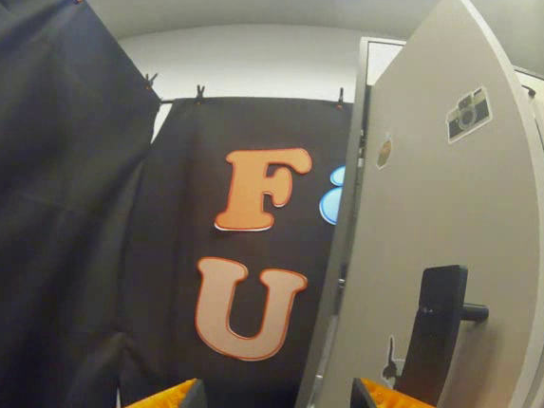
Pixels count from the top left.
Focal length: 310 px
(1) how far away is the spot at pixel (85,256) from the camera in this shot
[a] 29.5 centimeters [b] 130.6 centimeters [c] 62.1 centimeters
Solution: c
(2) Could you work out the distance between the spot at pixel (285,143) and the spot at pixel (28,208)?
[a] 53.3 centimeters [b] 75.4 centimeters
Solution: b
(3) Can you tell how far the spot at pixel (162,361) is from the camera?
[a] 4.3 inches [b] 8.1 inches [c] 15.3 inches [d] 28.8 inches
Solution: d
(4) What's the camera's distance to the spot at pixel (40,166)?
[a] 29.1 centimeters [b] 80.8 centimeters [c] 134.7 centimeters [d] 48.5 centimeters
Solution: d
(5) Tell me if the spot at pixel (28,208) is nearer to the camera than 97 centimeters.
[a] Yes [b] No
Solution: a
